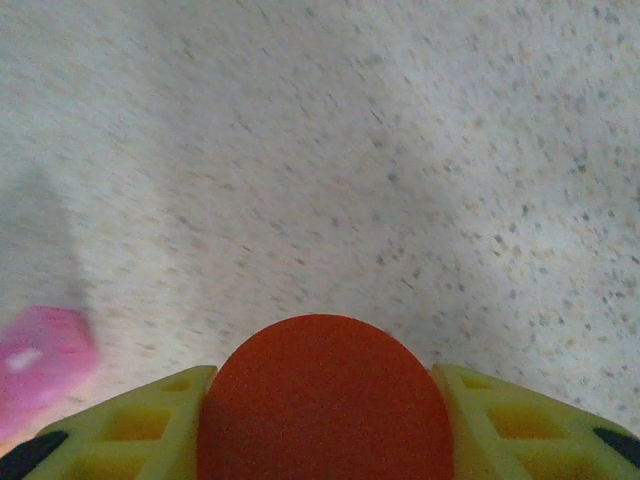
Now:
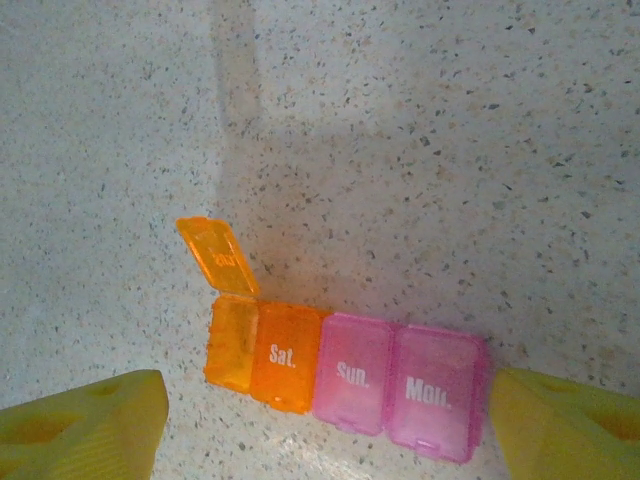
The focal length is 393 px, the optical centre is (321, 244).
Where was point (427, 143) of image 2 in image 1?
[184, 221]
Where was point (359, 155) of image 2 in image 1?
[130, 238]
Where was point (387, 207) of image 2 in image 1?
[158, 280]
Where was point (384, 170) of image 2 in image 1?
[152, 248]
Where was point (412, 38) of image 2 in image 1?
[164, 137]
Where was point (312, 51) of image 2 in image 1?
[82, 150]
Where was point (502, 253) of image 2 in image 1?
[249, 302]
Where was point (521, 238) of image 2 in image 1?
[260, 287]
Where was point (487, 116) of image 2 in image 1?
[225, 195]
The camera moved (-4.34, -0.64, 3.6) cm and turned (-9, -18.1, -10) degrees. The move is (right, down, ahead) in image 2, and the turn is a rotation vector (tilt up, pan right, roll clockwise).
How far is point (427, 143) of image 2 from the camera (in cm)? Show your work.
In image 1: (184, 221)
Lens distortion: small
Without the rotation = (184, 221) rotated by (9, 18.1, 10) degrees = (322, 148)
Parallax in x = 322 - 427 = -105 px
Pixels from centre = 322 - 321 = 1 px
Depth = (focal length * move right - pixels from centre * move ahead) / parallax = (393 * (-4.34) - 1 * 3.6) / (-105) = (-1705.62 - 3.6) / (-105) = -1709.22 / (-105) = 16.3 cm
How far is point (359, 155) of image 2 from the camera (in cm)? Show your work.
In image 1: (130, 238)
Lens distortion: small
Without the rotation = (130, 238) rotated by (9, 18.1, 10) degrees = (273, 158)
Parallax in x = 273 - 359 = -86 px
Pixels from centre = 273 - 321 = -48 px
Depth = (focal length * move right - pixels from centre * move ahead) / parallax = (393 * (-4.34) - (-48) * 3.6) / (-86) = (-1705.62 - (-172.8)) / (-86) = -1532.82 / (-86) = 17.8 cm
